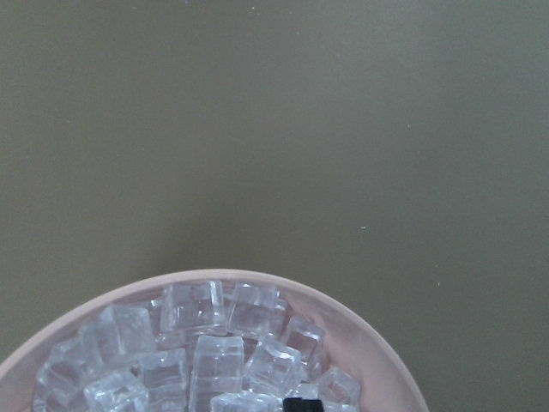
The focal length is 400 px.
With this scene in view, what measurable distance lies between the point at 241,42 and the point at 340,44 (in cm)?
6.9

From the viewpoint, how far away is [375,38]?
0.928 ft

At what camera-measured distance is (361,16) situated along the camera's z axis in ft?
0.923

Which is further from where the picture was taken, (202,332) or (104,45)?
(104,45)

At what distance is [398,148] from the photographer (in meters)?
0.283

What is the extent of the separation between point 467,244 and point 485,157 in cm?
6.7

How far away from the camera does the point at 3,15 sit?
0.232m

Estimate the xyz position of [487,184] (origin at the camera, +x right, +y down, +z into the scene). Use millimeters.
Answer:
(159, -18, 297)

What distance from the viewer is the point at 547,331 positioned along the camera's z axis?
0.994 feet

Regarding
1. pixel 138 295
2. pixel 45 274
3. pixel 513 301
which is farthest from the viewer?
pixel 513 301

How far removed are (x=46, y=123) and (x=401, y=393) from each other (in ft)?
0.793

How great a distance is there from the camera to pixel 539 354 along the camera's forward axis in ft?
0.985

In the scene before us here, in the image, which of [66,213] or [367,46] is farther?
[367,46]

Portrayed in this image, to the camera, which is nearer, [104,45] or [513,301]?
[104,45]

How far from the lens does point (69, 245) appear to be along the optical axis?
0.235 metres

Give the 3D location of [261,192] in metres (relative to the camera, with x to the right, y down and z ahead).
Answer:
(-0.009, -0.010, 0.261)

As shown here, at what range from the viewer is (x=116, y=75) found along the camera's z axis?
24.4 centimetres

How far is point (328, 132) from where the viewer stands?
0.272 m

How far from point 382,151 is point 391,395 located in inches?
6.25

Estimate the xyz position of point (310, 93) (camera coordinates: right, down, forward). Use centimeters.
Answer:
(2.4, -7.8, 27.1)

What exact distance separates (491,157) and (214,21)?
0.221 m

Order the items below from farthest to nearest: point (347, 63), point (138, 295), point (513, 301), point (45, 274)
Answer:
1. point (513, 301)
2. point (347, 63)
3. point (45, 274)
4. point (138, 295)

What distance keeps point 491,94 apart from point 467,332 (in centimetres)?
17.8
